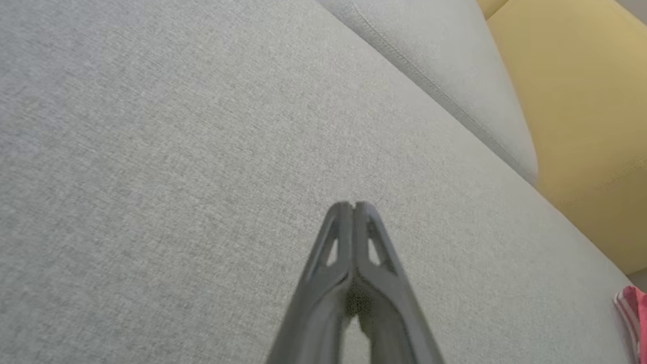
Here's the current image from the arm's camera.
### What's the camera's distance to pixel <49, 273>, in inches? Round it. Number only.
6

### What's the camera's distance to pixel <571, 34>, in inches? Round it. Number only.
39

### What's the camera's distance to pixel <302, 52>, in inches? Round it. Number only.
13

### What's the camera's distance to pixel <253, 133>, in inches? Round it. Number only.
9

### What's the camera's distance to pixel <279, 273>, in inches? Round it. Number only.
8

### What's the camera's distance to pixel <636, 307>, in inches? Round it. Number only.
18

